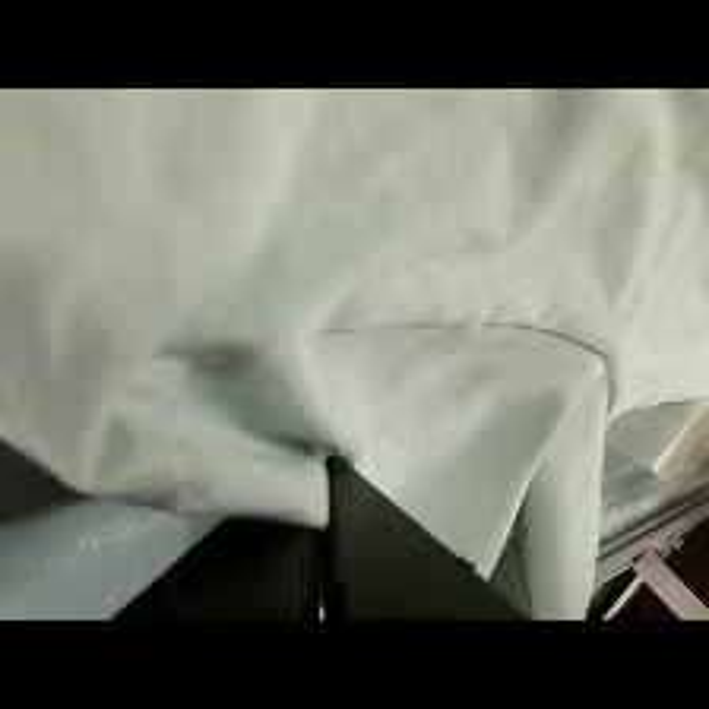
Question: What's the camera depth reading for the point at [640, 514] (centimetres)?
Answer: 48.8 cm

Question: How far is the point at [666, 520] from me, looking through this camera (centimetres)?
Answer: 53.3 cm

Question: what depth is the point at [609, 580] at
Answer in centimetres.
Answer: 54.0 cm

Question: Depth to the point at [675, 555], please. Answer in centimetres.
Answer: 56.5 cm

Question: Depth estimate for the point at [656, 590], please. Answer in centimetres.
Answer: 50.5 cm

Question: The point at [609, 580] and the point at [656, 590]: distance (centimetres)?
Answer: 4.0 cm

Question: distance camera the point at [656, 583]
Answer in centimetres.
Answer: 50.7 cm

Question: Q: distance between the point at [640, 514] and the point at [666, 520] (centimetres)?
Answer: 6.0 cm

